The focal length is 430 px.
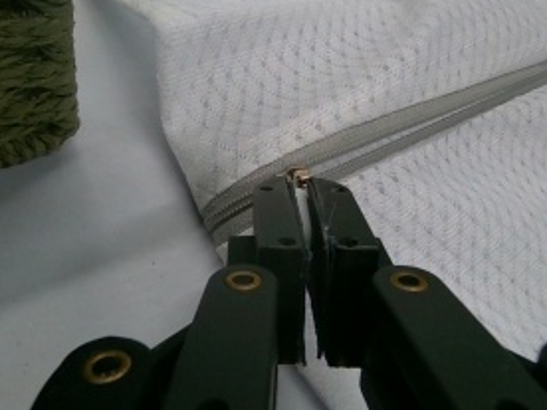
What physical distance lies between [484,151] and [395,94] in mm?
44

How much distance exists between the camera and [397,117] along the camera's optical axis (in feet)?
0.498

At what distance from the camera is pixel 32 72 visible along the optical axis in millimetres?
92

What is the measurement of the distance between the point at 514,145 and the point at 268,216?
13.2 centimetres

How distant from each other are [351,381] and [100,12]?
0.146 meters

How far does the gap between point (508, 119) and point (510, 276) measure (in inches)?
2.87

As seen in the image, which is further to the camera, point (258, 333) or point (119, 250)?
point (119, 250)

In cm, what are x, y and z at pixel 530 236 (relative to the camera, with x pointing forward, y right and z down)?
(15.4, 9.0, 1.1)

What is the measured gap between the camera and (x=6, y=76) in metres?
0.089

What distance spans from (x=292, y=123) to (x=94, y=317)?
0.074 m

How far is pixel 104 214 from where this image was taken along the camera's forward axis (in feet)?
0.372

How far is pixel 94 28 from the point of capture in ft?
0.482

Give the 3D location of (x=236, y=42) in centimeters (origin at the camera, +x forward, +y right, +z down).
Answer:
(13.5, -1.2, -5.1)

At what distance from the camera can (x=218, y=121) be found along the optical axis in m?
0.118

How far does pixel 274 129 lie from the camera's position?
0.399ft

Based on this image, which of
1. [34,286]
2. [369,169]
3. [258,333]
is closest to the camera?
[258,333]

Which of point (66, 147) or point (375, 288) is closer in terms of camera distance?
point (375, 288)

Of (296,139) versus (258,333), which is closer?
(258,333)

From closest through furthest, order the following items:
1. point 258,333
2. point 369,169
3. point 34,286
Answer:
point 258,333 < point 34,286 < point 369,169

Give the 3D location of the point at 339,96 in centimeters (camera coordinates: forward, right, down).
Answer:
(14.0, 2.1, -3.5)

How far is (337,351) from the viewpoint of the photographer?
81 millimetres

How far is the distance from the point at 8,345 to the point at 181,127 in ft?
0.213

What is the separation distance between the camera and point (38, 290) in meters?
0.098
